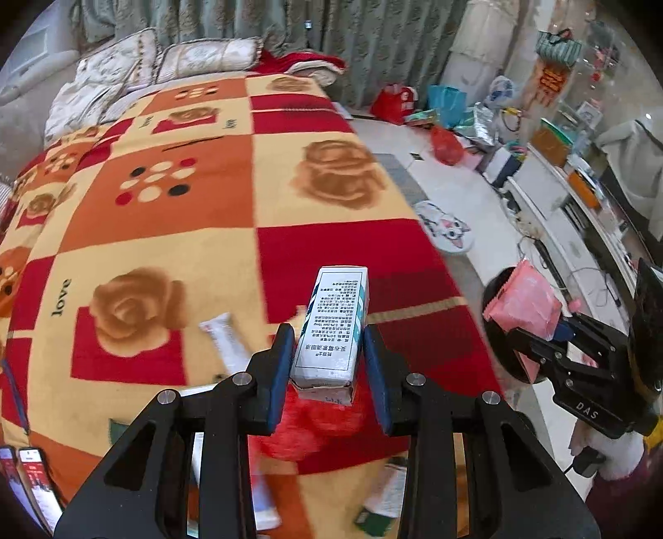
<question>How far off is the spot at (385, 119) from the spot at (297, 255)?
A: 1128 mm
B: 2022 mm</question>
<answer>B</answer>
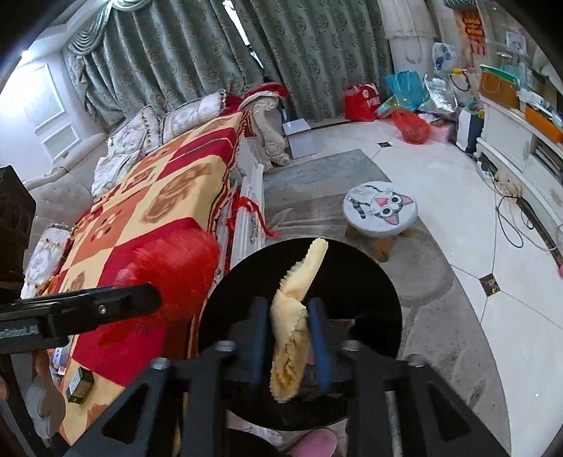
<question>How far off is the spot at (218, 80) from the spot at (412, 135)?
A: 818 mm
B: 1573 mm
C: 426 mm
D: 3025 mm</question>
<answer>B</answer>
